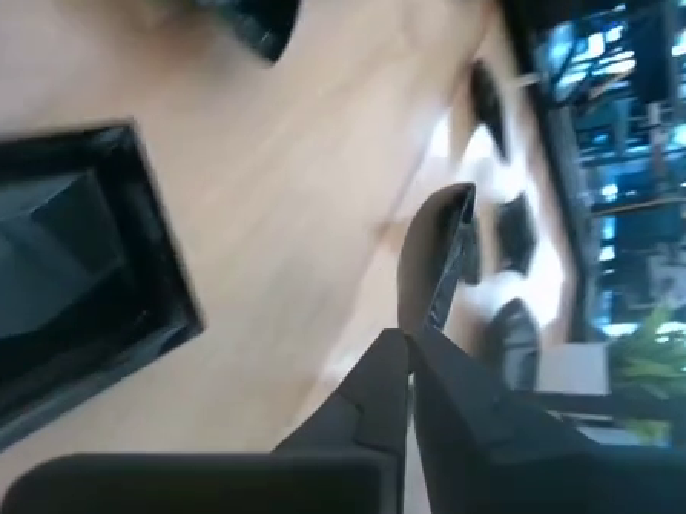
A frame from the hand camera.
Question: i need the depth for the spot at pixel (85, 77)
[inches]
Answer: 5.6 in

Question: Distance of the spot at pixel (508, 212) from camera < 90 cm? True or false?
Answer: True

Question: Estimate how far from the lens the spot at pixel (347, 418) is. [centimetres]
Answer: 6.5 cm

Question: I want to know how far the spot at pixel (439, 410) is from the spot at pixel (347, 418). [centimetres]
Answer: 2.0 cm

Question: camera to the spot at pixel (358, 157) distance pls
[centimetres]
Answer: 25.2 cm

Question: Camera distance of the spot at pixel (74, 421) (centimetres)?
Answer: 13.0 cm

